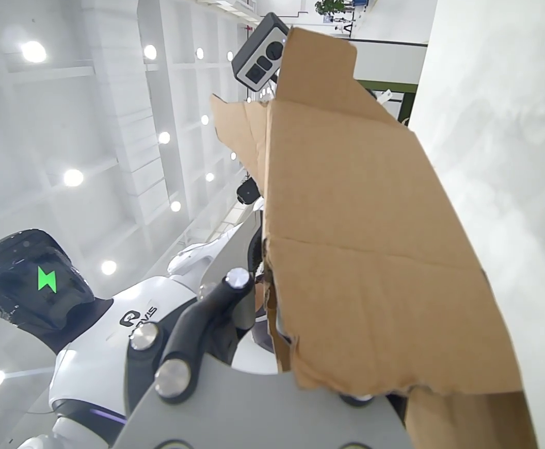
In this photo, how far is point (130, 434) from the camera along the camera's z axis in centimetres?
5.1

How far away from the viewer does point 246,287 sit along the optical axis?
0.085 m

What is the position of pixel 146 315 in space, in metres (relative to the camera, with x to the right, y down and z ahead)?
(-0.230, 0.166, 0.457)

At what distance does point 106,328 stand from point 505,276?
23.49 inches

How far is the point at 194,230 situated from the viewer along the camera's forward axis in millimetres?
5876

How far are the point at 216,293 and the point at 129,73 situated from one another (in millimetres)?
5371

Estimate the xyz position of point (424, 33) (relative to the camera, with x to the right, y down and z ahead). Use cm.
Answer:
(133.7, -168.2, 190.6)

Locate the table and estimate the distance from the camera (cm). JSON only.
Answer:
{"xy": [521, 102], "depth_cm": 23.3}

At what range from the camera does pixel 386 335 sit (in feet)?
0.203

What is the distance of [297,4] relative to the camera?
5.348 metres

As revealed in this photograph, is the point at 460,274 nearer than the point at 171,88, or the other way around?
the point at 460,274

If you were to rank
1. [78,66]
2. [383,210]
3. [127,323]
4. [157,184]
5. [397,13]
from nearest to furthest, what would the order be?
1. [383,210]
2. [127,323]
3. [397,13]
4. [78,66]
5. [157,184]

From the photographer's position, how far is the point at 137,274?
4803 millimetres

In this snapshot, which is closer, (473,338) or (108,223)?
(473,338)

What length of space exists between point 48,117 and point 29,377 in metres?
3.451

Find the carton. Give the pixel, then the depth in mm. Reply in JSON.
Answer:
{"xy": [366, 235], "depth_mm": 77}

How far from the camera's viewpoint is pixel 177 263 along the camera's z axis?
2.186ft

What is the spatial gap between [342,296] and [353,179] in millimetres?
45

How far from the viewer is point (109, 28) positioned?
11.539ft
